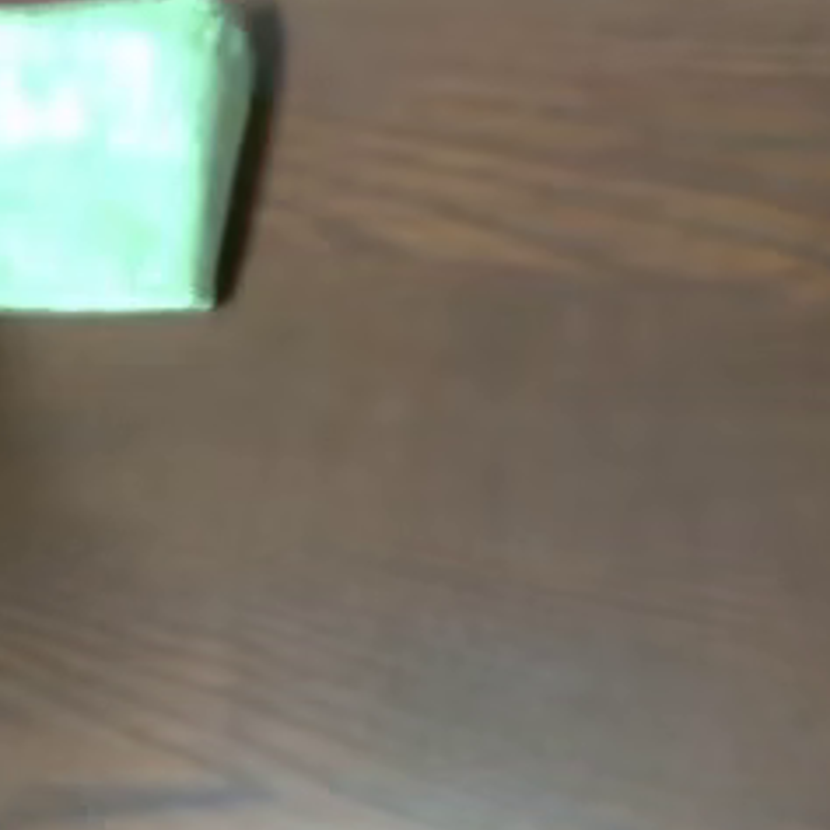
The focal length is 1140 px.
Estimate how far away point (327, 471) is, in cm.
36.8
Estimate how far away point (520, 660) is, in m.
0.333
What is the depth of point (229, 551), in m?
0.369
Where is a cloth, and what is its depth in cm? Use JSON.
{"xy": [29, 127], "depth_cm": 40.3}
